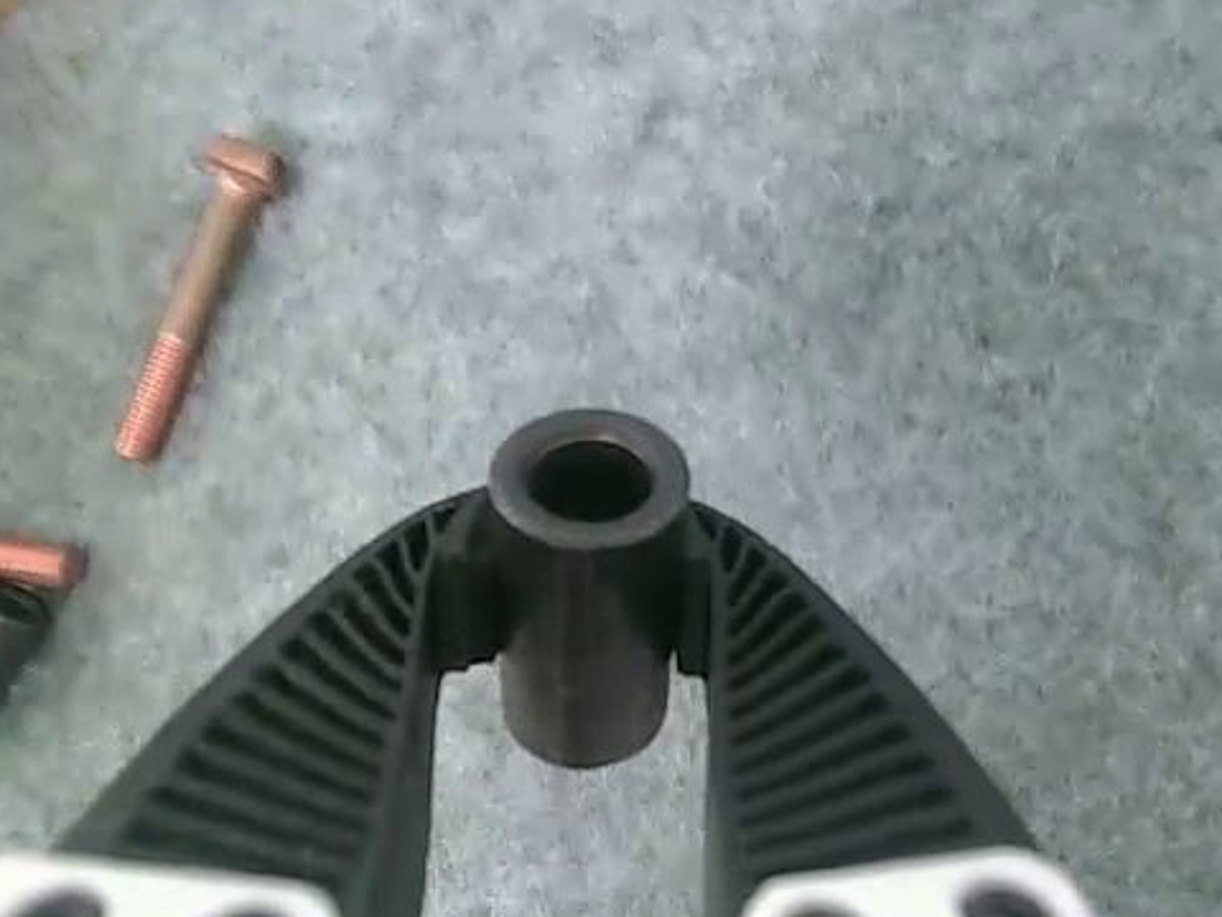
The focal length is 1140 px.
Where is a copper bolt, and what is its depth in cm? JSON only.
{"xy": [248, 171], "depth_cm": 25.2}
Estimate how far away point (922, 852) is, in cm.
8.2
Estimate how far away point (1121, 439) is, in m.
0.206
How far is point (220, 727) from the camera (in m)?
0.090
